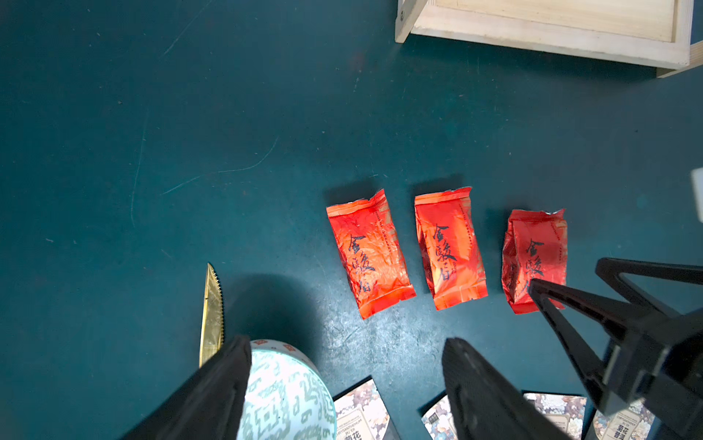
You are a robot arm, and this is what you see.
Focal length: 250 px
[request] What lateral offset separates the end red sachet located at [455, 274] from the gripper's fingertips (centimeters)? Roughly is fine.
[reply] Probably 10 cm to the right.
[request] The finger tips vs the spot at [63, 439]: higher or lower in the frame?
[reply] In the frame, the finger tips appear higher than the spot at [63, 439].
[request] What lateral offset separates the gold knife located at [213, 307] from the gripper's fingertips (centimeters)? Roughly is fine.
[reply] Probably 12 cm to the left.
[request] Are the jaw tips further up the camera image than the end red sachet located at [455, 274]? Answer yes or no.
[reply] No.
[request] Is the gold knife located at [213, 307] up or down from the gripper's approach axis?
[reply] You'd move down.
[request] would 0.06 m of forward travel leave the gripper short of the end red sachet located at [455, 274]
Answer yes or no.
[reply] Yes.
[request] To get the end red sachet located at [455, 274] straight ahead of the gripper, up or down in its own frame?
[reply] Move the gripper down.
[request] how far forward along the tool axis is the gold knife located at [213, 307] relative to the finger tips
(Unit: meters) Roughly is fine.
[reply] About 0.10 m along the axis.
